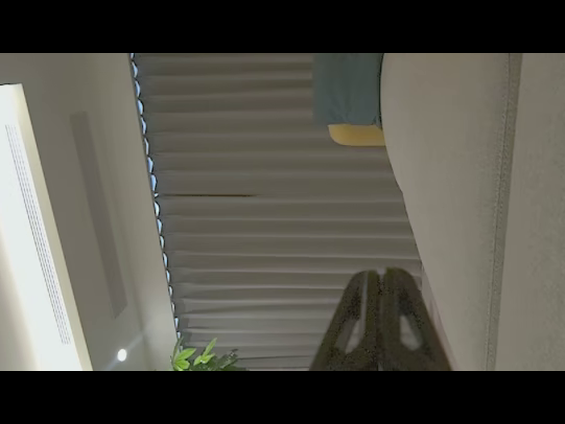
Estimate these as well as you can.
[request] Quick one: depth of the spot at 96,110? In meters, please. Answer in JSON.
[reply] {"estimate_m": 3.66}
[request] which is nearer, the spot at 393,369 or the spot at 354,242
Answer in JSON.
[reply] {"estimate": "spot at 393,369"}
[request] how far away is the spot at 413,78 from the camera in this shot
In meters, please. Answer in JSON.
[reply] {"estimate_m": 1.20}
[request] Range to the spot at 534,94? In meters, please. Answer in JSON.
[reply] {"estimate_m": 0.32}
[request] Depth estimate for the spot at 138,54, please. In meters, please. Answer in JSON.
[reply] {"estimate_m": 3.78}
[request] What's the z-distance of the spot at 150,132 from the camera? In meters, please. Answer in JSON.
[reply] {"estimate_m": 3.91}
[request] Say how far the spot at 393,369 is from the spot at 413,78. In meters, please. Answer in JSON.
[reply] {"estimate_m": 1.21}
